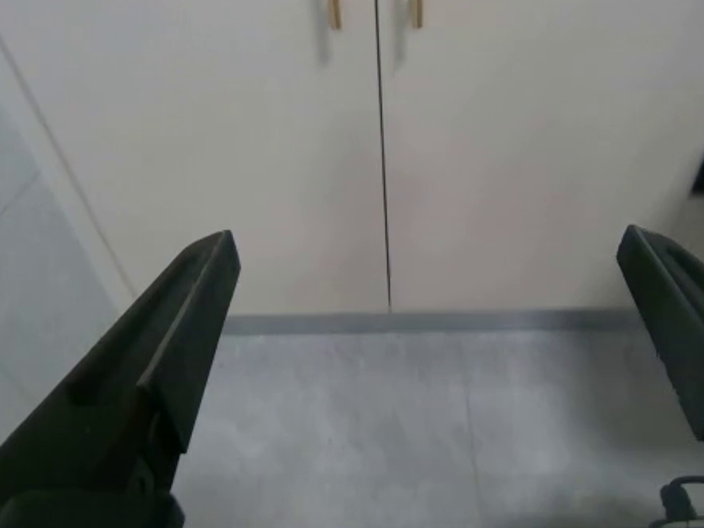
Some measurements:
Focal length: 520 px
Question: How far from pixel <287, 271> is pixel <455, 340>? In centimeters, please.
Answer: Around 35.3 centimeters.

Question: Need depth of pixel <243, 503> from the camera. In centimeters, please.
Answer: Around 80.5 centimeters.

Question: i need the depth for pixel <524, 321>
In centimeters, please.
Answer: Around 96.5 centimeters.

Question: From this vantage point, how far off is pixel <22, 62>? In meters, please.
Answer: Around 0.610 meters.

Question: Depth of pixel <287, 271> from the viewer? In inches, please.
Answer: Around 32.7 inches.

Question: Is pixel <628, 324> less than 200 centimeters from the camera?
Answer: Yes.

